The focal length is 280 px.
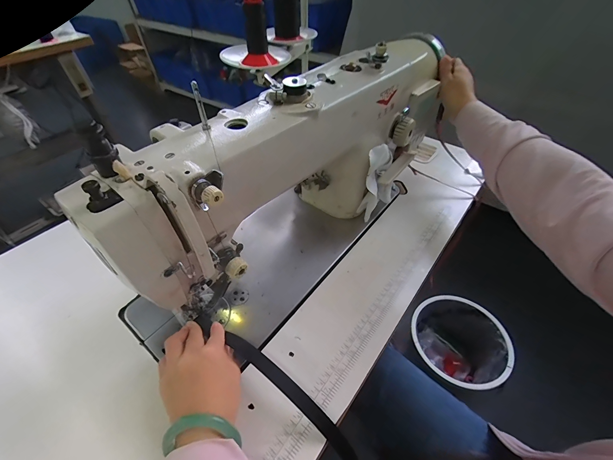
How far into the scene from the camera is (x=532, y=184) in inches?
13.65

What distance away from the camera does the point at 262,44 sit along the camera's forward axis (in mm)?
484

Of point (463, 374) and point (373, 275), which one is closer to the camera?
point (373, 275)

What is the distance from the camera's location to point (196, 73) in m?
2.182

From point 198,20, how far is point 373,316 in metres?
2.234

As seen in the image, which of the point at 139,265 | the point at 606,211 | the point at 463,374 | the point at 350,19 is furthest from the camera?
the point at 350,19

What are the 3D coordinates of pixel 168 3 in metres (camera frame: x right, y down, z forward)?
(-0.908, -1.494, 1.871)

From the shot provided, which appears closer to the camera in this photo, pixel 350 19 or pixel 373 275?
pixel 373 275

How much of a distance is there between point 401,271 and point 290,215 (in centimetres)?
21.1

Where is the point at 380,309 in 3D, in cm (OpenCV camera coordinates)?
(9.8, 10.5, 37.6)

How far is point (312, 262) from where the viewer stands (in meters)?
0.433

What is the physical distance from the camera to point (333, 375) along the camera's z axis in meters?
0.323

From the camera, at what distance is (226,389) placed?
0.891ft

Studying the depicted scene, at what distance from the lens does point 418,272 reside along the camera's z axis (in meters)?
0.415

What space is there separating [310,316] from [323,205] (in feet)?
0.679

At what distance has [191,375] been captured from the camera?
268mm

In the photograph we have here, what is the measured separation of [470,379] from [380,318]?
28.69 inches

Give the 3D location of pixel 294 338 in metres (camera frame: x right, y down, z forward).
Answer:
(-0.015, 0.134, 0.351)

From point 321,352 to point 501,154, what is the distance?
35.3cm

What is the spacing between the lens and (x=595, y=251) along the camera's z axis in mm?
267

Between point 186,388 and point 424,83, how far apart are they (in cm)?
53.0

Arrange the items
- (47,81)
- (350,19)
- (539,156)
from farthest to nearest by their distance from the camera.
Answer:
1. (47,81)
2. (350,19)
3. (539,156)

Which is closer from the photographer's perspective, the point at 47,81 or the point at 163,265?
the point at 163,265
